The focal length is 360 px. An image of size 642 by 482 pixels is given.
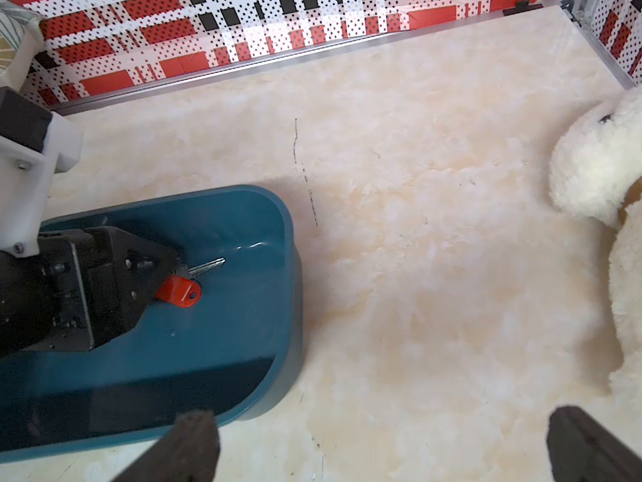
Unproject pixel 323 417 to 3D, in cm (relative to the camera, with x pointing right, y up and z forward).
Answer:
(0.4, -11.9, 26.5)

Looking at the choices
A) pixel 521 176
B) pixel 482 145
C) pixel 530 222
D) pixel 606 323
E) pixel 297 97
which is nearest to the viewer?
pixel 606 323

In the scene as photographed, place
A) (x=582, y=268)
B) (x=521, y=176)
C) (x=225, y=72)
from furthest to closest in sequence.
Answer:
(x=225, y=72)
(x=521, y=176)
(x=582, y=268)

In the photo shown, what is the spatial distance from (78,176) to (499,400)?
493 millimetres

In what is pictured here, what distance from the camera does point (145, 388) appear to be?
311 millimetres

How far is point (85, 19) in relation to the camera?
512 mm

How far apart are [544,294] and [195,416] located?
10.46 inches

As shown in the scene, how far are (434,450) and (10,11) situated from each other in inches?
24.99

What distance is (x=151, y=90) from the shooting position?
0.544 m

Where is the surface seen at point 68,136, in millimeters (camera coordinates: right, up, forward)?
(-163, 64, 265)

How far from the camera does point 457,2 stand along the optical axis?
47.5 cm

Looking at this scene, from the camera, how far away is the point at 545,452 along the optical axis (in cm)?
21.6

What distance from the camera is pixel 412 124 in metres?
0.383

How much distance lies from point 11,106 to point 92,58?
382mm

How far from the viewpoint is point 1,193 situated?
0.241 m

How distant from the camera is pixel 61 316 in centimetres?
24.3

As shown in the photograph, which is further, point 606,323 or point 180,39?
point 180,39

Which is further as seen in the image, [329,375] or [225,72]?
[225,72]

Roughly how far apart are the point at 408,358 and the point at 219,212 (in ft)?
0.639

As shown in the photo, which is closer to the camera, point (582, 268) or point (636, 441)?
point (636, 441)

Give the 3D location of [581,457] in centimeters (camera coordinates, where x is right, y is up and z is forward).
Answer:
(6.0, -4.6, 7.4)

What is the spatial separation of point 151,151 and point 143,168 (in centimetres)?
2.4

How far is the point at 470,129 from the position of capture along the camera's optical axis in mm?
360
